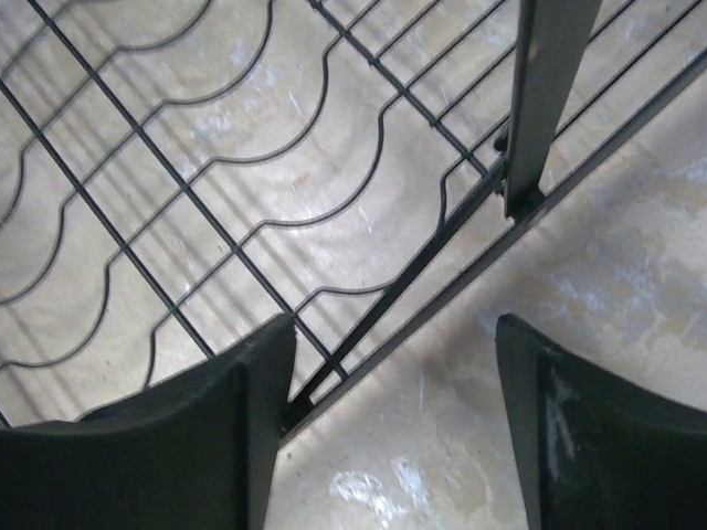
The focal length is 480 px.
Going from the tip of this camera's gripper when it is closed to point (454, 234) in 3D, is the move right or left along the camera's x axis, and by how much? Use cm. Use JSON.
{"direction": "right", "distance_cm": 2.9}

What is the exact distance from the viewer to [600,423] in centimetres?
7.2

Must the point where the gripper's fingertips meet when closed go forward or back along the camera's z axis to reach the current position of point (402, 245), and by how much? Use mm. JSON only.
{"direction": "forward", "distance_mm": 54}

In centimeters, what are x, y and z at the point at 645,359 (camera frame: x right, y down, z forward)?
(11.2, 3.6, 17.3)

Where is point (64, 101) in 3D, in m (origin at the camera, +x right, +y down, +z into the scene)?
(-0.143, -0.082, 0.254)

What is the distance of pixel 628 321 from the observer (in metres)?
0.18

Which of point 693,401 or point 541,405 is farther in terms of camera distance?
point 693,401

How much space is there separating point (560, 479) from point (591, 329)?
0.343 ft

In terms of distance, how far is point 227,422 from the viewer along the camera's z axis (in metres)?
0.10

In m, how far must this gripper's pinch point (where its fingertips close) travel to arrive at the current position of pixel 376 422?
0.07

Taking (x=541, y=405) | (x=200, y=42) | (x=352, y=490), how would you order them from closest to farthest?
(x=541, y=405), (x=352, y=490), (x=200, y=42)

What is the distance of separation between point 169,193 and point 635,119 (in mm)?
207

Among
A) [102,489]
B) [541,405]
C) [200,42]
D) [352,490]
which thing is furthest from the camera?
[200,42]

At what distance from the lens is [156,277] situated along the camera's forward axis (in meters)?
0.23

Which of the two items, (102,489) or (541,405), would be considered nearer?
(102,489)

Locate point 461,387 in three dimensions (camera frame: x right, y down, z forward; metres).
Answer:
(0.044, 0.050, 0.191)

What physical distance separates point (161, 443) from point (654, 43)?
0.22 m

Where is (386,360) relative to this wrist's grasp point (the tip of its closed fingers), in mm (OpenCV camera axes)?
(0, 22, 51)

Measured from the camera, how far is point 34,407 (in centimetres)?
24.3

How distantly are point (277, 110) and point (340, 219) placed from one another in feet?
0.19

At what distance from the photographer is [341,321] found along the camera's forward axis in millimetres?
206

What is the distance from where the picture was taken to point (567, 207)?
0.19 m

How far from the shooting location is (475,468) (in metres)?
0.19

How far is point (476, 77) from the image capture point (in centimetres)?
20.0

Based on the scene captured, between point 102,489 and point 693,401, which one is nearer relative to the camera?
point 102,489

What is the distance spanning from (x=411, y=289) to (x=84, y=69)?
19.8cm

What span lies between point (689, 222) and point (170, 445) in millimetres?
191
